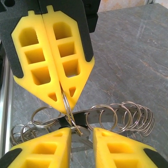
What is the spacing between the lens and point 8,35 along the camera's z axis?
0.079 m

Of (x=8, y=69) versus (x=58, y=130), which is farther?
(x=8, y=69)

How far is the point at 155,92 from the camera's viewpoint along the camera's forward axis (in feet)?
1.160

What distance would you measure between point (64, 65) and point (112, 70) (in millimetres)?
331

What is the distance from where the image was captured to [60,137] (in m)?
0.076

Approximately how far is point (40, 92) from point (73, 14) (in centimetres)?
5.3

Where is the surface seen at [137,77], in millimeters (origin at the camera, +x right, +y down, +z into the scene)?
(151, -18, 387)

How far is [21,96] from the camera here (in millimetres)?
354

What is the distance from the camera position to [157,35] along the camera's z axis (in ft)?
1.687

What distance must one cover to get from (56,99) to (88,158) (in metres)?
0.219

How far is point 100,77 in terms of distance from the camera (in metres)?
0.390

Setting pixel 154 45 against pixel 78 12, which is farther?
pixel 154 45

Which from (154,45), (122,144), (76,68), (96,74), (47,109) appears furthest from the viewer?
(154,45)

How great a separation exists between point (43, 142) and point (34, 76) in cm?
4.0

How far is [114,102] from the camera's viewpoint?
338mm

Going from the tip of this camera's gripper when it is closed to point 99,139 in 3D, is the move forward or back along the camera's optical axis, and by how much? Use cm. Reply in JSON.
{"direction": "back", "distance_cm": 2.1}

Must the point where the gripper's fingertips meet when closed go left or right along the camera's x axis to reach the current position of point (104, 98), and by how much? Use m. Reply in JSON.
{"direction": "right", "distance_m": 0.053}

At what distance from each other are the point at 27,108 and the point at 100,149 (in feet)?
1.007

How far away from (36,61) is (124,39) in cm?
47.2

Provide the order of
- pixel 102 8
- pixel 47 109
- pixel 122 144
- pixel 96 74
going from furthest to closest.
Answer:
pixel 102 8 → pixel 96 74 → pixel 47 109 → pixel 122 144

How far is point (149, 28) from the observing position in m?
0.546

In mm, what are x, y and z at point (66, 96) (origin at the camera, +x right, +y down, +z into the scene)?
(-12, 8, 90)

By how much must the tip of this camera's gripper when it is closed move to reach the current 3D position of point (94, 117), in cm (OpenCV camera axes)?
(1.0, -0.4, 3.2)

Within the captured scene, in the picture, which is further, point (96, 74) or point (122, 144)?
point (96, 74)

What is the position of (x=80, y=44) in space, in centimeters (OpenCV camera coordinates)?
(-0.2, -2.6, 8.8)

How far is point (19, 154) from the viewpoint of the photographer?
59 millimetres

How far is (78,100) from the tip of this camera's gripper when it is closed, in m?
0.249
